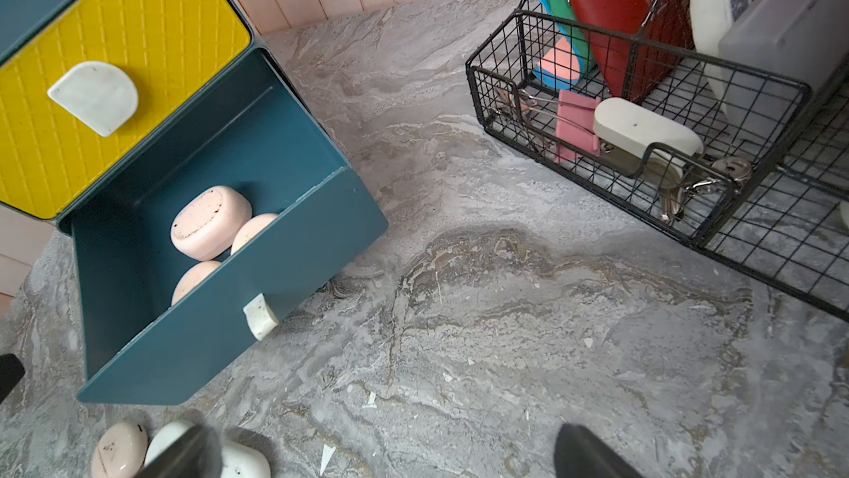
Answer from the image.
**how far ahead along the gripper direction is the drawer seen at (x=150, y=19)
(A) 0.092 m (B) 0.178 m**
B

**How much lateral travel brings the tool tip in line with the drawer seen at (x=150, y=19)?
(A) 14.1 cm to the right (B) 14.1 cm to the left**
B

